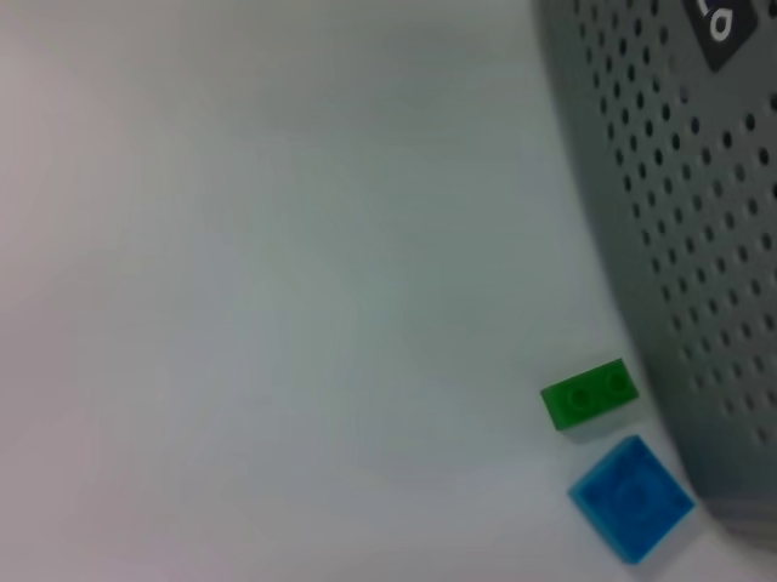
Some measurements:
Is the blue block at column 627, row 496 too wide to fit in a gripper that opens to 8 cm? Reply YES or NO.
NO

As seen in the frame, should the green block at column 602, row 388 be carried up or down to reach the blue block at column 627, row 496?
down

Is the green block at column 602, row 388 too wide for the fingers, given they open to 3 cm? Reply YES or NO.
NO

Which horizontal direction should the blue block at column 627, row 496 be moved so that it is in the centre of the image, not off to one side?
left

